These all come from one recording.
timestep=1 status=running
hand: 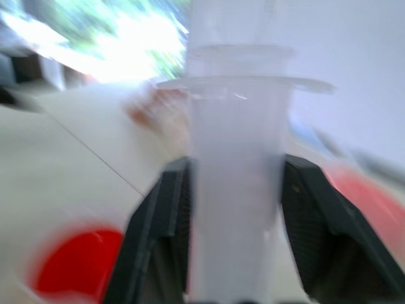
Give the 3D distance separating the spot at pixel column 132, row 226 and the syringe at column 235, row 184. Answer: 38 mm
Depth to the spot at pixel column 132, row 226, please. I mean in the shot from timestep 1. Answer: 65 mm
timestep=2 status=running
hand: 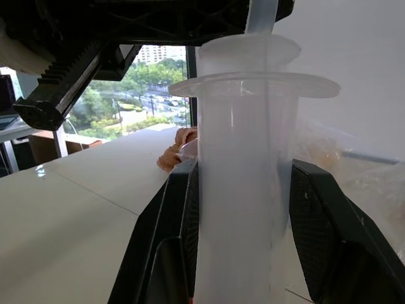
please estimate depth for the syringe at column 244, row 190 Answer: 85 mm
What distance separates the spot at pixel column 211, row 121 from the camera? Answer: 86 mm
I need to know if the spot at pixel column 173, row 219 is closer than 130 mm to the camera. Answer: Yep
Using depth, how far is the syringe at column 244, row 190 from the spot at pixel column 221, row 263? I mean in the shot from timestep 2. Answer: 29 mm
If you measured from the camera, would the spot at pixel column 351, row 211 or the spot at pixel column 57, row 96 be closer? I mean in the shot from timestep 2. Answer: The spot at pixel column 351, row 211
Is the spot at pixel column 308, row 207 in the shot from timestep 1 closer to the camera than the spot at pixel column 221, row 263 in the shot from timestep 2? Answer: Yep
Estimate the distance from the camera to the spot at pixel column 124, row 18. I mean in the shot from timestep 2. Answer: 89 mm
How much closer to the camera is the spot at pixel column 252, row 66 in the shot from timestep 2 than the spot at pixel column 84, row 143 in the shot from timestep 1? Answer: 431 mm
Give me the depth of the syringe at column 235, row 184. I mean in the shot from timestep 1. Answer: 87 mm
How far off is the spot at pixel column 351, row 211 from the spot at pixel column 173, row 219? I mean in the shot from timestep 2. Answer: 45 mm
